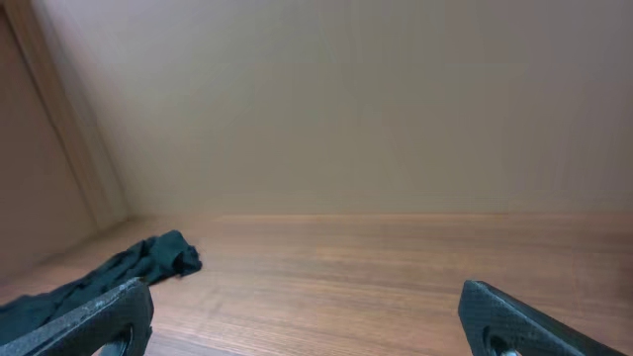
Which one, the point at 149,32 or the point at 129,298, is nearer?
the point at 129,298

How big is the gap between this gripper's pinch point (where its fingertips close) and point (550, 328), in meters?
0.057

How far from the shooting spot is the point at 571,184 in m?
0.507

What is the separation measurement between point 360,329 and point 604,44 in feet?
1.622

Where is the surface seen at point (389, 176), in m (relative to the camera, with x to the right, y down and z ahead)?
(0.148, -0.001, 0.628)

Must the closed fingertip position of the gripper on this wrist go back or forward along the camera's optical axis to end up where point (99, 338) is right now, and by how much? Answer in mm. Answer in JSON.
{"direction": "back", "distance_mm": 24}

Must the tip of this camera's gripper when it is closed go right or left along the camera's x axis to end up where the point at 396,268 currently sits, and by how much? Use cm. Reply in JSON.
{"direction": "right", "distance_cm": 12.3}

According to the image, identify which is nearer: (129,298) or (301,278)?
(129,298)

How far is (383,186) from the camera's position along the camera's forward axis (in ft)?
2.105

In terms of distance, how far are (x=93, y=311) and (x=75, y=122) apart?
42.77 inches

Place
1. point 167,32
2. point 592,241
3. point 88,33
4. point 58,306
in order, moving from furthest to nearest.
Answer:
1. point 88,33
2. point 167,32
3. point 58,306
4. point 592,241

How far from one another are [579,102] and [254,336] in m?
0.560

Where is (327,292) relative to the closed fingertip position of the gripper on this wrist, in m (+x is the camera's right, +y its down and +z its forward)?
(0.021, 0.130, 0.364)

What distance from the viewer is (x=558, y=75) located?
460 millimetres

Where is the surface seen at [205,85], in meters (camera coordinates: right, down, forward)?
(-0.246, -0.208, 0.727)

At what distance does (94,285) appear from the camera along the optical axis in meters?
0.577

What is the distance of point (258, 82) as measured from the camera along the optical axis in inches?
26.26

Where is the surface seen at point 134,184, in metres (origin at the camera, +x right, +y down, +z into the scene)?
(-0.551, 0.023, 0.979)

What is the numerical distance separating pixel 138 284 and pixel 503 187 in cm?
59.7

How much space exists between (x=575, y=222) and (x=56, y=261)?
110.0 centimetres

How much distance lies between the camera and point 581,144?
0.481m

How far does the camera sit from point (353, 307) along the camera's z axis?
16.49 inches

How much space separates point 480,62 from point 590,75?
0.144m

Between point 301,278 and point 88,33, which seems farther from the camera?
point 88,33

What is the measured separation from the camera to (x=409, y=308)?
0.396m

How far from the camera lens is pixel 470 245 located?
492 millimetres

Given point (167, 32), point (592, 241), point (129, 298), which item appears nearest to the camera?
point (129, 298)
